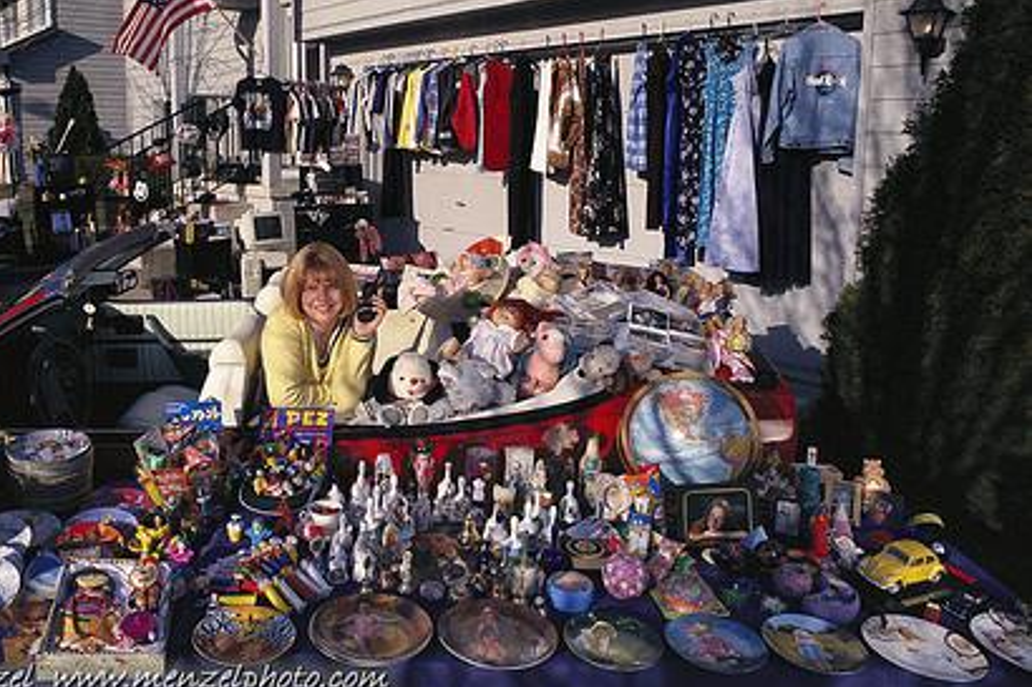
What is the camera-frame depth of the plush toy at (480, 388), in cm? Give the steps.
Edge pixels: (443, 389), (513, 389)
True span parallel to the image plane ≈ 27.8 cm
Span in the image = 513 − 443 = 70 px
Focal length ≈ 800 px
Distance = focal length × true span ÷ span in the image = 800 × 27.8 ÷ 70 = 317.7 cm
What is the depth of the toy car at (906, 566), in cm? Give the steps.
Edge pixels: (859, 576), (939, 555)
True span parallel to the image plane ≈ 25.3 cm
Span in the image = √((939 − 859)² + (576 − 555)²) = 83 px
Distance = focal length × true span ÷ span in the image = 800 × 25.3 ÷ 83 = 243.9 cm
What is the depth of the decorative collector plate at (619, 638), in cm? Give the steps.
Edge pixels: (563, 637), (663, 647)
True span parallel to the image plane ≈ 27.5 cm
Span in the image = √((663 − 563)² + (647 − 637)²) = 100 px
Distance = focal length × true span ÷ span in the image = 800 × 27.5 ÷ 100 = 220.0 cm
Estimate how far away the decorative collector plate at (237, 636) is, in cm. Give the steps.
Edge pixels: (190, 637), (297, 637)
True span parallel to the image plane ≈ 29.2 cm
Span in the image = 297 − 190 = 107 px
Distance = focal length × true span ÷ span in the image = 800 × 29.2 ÷ 107 = 218.3 cm
